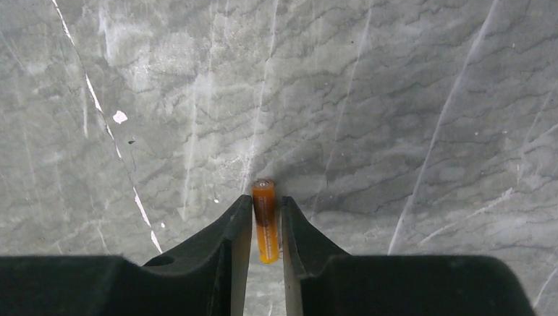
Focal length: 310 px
**Question:** Camera distance of the point at 458,199? [centimetres]
**Answer:** Maybe 13.9 cm.

**Question:** At what distance from the camera does the orange battery at 265,220 appear? [centimetres]
**Answer:** Roughly 14.9 cm from the viewpoint.

**Question:** How far apart, point to point, are the point at 46,173 and the point at 428,19? [centimetres]
**Answer:** approx 19.5 cm

**Question:** how far away is the point at 30,306 from the camera in this shot
[centimetres]
**Answer:** It's 3.0 cm away.

**Question:** The point at 46,173 or the point at 328,45: which one is farther away from the camera?
**Answer:** The point at 46,173 is further away.

**Question:** I need to know: is the point at 116,231 nearer the camera than the point at 239,27 is? Yes or no?
**Answer:** no

